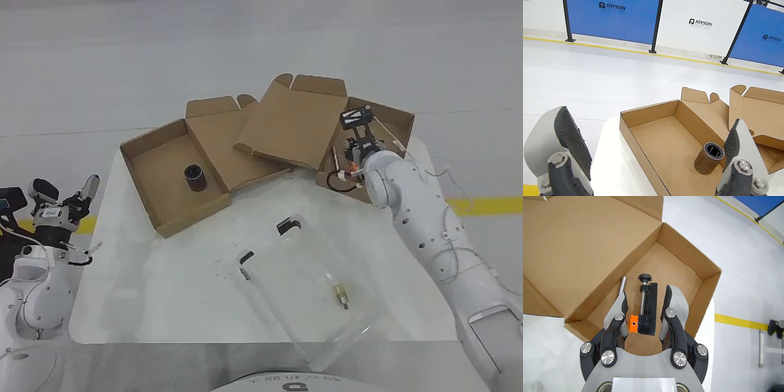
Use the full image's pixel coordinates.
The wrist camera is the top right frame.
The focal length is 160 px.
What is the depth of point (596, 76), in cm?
186.4
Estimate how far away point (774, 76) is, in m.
3.002
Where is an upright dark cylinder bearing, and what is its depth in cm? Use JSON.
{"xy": [708, 159], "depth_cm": 36.5}
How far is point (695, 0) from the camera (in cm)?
231.5
